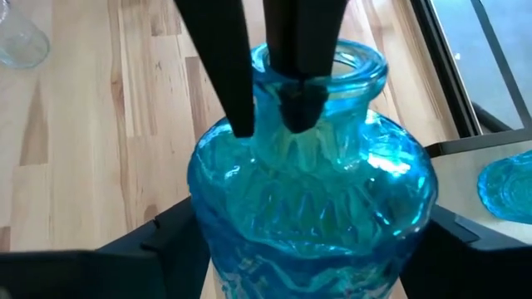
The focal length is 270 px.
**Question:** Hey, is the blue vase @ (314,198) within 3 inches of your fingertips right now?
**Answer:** yes

